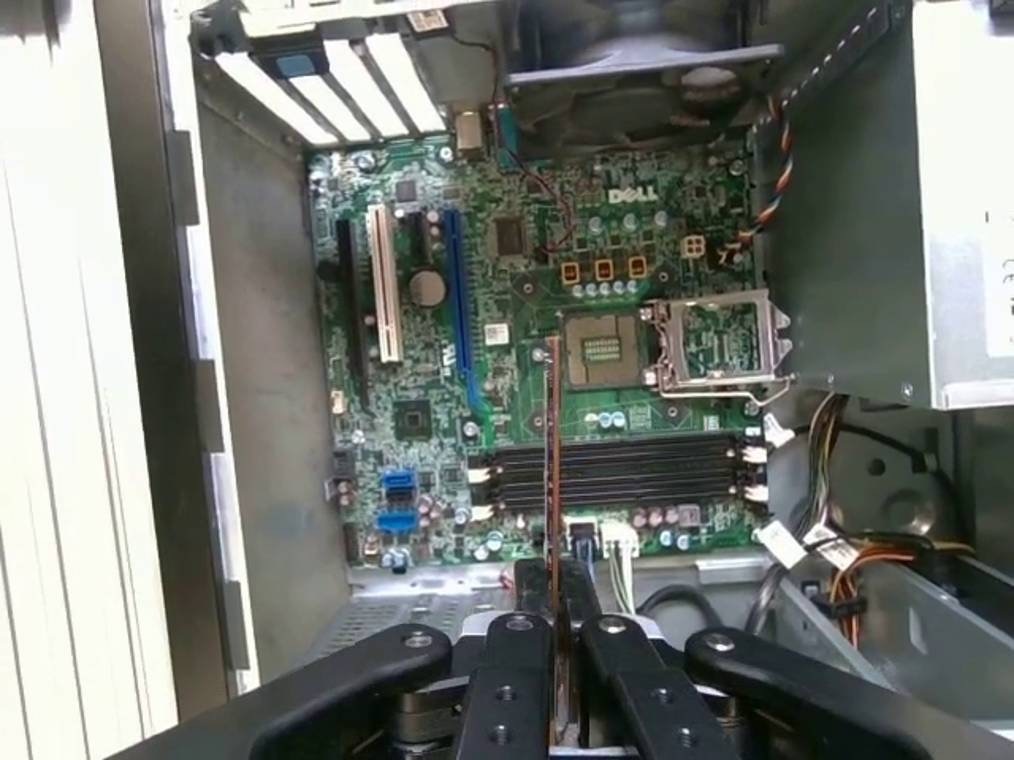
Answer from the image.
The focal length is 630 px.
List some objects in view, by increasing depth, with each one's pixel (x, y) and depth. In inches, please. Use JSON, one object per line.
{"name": "black cooling fan", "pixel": [588, 76], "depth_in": 8.1}
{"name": "green motherboard", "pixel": [446, 277], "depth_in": 13.9}

